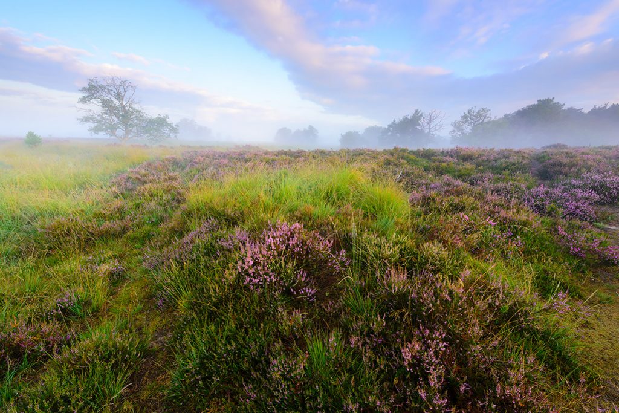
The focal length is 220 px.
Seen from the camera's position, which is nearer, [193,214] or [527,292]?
[527,292]

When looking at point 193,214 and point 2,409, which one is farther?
point 193,214

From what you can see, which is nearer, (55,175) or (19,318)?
(19,318)

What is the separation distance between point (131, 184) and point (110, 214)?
146 inches

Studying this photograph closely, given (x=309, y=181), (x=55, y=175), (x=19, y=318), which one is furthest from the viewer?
(x=55, y=175)

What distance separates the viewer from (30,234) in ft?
12.7

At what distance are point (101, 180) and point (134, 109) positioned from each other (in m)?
45.3

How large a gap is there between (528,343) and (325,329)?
168 centimetres

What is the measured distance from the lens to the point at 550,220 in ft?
14.4

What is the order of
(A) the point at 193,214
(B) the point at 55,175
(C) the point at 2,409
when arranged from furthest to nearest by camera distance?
(B) the point at 55,175 → (A) the point at 193,214 → (C) the point at 2,409

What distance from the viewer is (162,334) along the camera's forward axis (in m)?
2.14

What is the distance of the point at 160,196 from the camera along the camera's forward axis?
5.94 m

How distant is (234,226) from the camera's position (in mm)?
3533

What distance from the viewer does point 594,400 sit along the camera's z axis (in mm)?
1527

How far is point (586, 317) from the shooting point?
88.1 inches

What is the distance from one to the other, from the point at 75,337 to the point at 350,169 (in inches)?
235

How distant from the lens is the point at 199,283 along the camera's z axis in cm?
234

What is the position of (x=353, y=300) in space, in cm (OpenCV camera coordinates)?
(42, 90, 209)

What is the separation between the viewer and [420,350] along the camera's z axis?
1554 millimetres

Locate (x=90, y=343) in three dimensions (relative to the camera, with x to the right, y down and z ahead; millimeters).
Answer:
(-1838, 1151, 1831)

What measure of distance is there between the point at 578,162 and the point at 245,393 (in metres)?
14.6

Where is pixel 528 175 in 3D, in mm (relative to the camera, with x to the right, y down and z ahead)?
(8856, -1270, 8820)

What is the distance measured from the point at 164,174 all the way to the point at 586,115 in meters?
94.7
